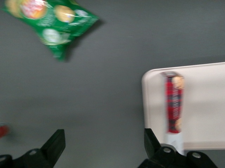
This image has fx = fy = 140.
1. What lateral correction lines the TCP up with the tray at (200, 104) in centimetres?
26.1 centimetres right
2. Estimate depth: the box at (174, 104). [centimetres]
About 34.0 centimetres
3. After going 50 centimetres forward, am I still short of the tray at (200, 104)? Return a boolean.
False
